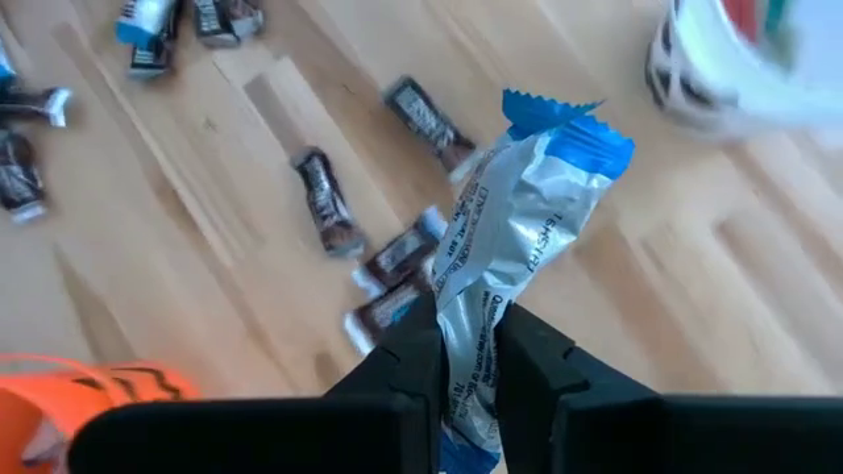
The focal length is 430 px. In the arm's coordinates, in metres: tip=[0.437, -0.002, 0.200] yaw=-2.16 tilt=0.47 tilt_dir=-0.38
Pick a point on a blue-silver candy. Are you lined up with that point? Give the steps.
Blue-silver candy: at (528, 225)
Spot straight below the gripper: (472, 291)
Error right in the image: about 0.012 m
Error up in the image: about 0.019 m
Image right, in the arm's axes = (cos(yaw), sin(yaw)) = (cos(-2.16), sin(-2.16)) = (-0.556, -0.831)
Image up, in the arm's axes = (-sin(yaw), cos(yaw)) = (0.831, -0.556)
Move = error right * image right + error up * image up = 0.012 * (-0.556, -0.831) + 0.019 * (0.831, -0.556) = (0.009, -0.021) m
Goal = tip + move = (0.437, -0.002) + (0.009, -0.021) = (0.446, -0.023) m
Length of the move = sqrt(0.009^2 + (-0.021)^2) = 0.023 m
Lined up (within 0.02 m)? 0.023 >= 0.02, so no
